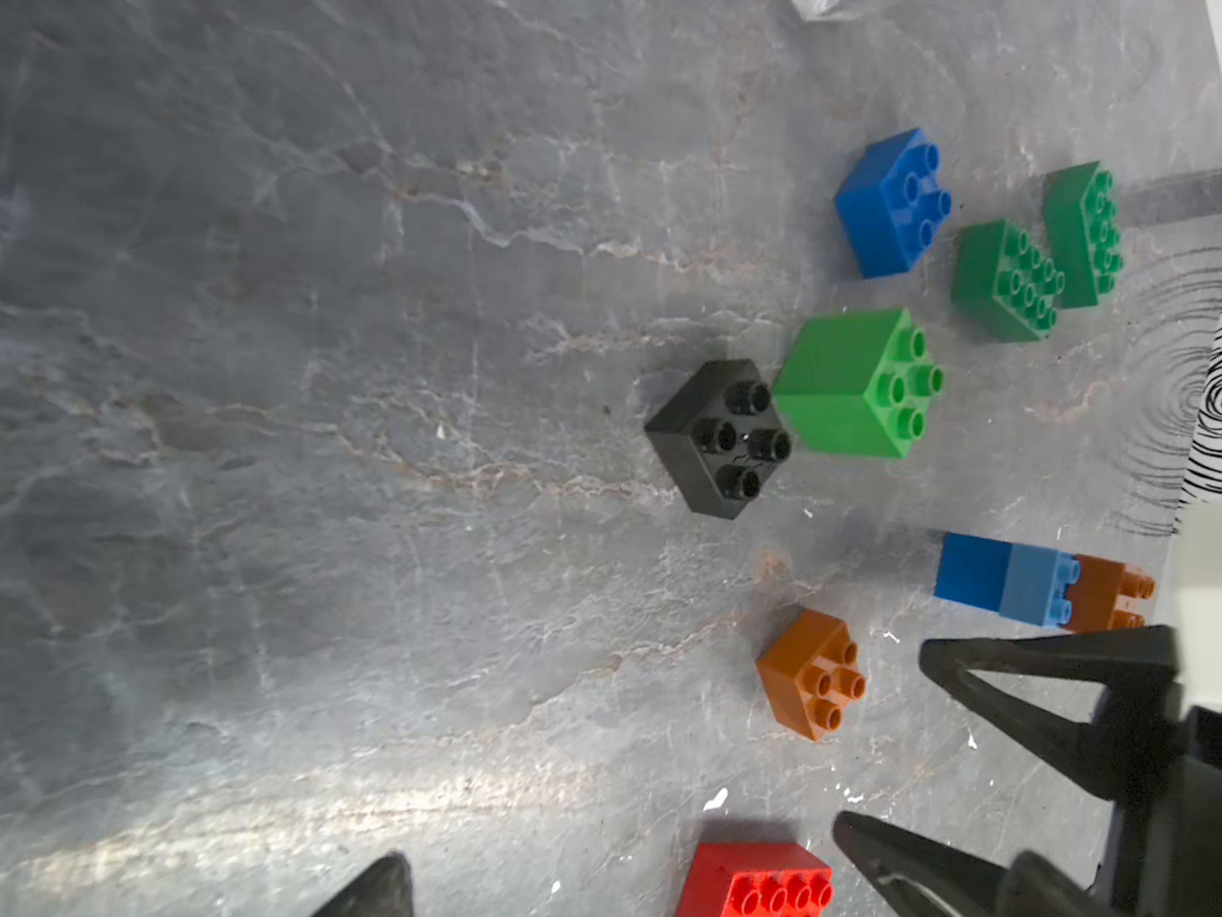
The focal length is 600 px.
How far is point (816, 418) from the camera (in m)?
0.203
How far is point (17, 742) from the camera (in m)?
0.100
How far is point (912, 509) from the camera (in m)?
0.280
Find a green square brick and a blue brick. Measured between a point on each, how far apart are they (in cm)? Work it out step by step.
Green square brick: at (860, 381), depth ≈ 18.0 cm
Blue brick: at (896, 205), depth ≈ 20.3 cm
Gap across the image ≈ 6.4 cm
Depth gap = 20.3 - 18.0 = 2.3 cm
Distance = √(gap across the image² + depth gap²) = √(6.4² + 2.3²) = 6.8 cm
